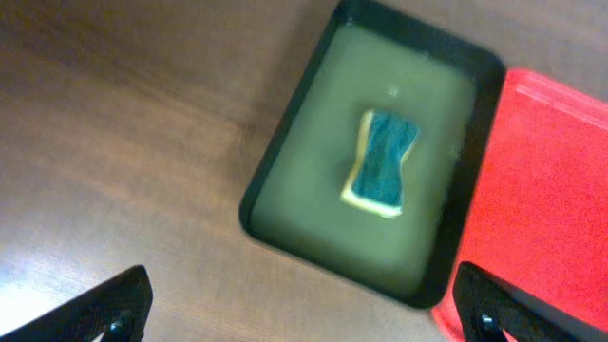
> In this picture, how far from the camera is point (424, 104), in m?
0.334 m.
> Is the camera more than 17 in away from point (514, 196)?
nope
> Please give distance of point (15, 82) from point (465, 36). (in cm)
It's about 48.6 cm.
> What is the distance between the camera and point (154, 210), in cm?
Approximately 27.8 cm.
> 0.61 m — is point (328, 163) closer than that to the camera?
yep
